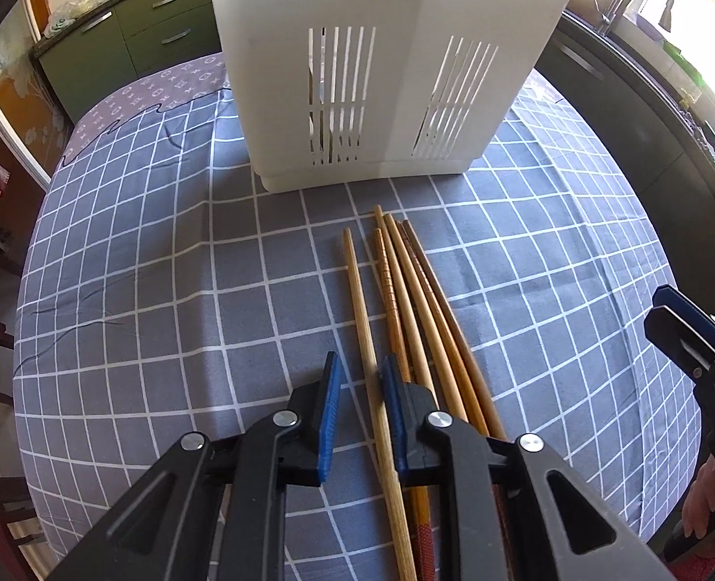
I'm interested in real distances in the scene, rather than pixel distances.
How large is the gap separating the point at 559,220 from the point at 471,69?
5.16 inches

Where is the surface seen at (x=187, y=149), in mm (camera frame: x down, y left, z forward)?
(-98, 119, 168)

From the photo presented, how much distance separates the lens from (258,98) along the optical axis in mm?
95

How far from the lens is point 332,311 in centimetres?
13.8

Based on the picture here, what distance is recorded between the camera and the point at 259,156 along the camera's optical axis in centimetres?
12.8

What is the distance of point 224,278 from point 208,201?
5.2 cm

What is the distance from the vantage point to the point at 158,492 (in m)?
0.046

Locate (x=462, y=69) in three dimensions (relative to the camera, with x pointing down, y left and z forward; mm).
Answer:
(-93, -44, 95)

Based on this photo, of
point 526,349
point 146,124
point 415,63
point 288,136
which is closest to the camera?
point 415,63

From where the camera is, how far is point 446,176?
175 mm

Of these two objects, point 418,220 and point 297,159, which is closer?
point 297,159

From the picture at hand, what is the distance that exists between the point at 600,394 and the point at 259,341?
20.1 centimetres

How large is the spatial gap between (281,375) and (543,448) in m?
0.106

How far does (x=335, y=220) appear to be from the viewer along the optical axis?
15.5 centimetres

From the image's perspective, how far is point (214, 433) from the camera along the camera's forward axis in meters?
0.113

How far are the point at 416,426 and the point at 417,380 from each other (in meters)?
0.052

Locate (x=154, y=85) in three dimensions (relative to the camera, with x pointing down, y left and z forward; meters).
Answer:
(-0.213, 0.212, 0.202)

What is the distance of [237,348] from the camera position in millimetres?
128

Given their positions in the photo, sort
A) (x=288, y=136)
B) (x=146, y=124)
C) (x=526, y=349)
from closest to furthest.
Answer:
(x=288, y=136) → (x=526, y=349) → (x=146, y=124)

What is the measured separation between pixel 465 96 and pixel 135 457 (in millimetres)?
238

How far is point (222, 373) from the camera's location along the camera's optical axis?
0.123 meters

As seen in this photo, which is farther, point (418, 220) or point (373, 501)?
point (418, 220)

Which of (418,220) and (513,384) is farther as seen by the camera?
(418,220)
